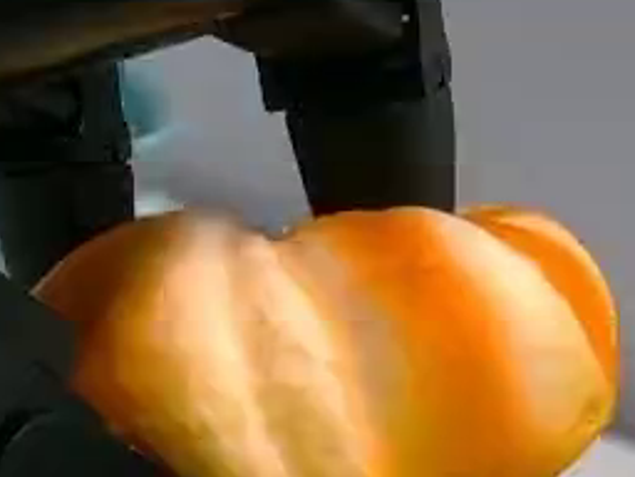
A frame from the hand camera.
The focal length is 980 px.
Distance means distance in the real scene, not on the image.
The distance of point <566, 197> from point <633, 103> is about 0.05 m.
Point <606, 8> lies at roughly 0.37 m from the camera.
Point <633, 103> sits 0.39 m from the camera.
Seen from the camera, point <477, 85> lies at a depth of 0.40 m.
